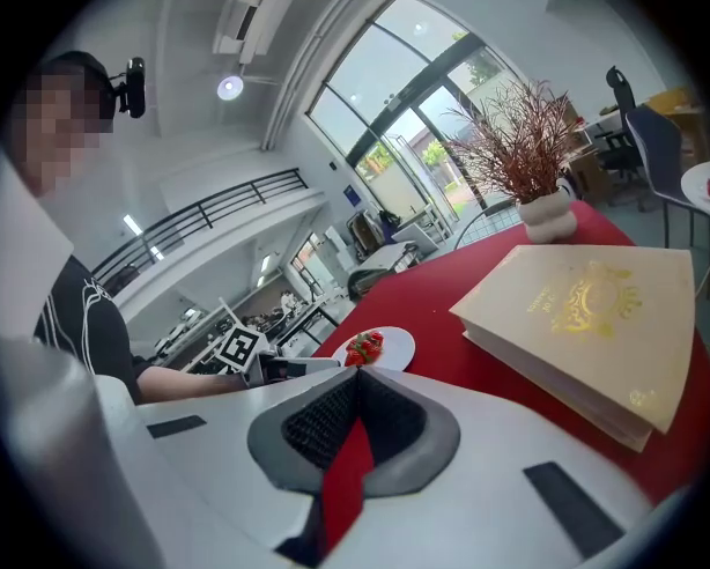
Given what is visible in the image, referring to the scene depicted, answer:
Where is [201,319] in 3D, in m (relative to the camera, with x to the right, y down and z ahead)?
(-2.617, 0.601, 2.426)

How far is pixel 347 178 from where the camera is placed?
3.51m

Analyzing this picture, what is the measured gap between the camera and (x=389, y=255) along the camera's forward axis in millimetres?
2858

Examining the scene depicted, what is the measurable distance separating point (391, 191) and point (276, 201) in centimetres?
246.0

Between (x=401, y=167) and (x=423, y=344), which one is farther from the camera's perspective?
(x=401, y=167)

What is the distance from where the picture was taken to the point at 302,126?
3.26m

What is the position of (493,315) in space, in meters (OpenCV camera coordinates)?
(0.140, 0.031, 0.148)

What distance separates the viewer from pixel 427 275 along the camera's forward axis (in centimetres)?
46.7

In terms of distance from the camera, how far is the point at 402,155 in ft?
9.18

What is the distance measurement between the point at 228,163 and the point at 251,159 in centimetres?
61.6

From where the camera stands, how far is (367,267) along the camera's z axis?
2948mm

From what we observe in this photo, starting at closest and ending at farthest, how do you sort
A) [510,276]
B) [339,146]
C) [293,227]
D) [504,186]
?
1. [510,276]
2. [504,186]
3. [339,146]
4. [293,227]

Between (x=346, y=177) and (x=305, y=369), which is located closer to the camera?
(x=305, y=369)

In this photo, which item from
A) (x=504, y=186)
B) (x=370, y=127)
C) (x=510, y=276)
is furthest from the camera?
(x=370, y=127)

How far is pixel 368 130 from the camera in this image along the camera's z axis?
2.77 metres

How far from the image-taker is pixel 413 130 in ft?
7.95

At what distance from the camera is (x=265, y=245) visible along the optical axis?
4.45 m

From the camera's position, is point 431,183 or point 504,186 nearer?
point 504,186

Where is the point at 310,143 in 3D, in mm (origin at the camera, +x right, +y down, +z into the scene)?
(-1090, -3356, 3467)

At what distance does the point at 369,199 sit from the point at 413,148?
1350mm

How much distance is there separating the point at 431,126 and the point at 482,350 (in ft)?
11.81

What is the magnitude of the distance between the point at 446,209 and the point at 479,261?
133.59 inches

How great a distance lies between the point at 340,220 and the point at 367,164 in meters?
1.50
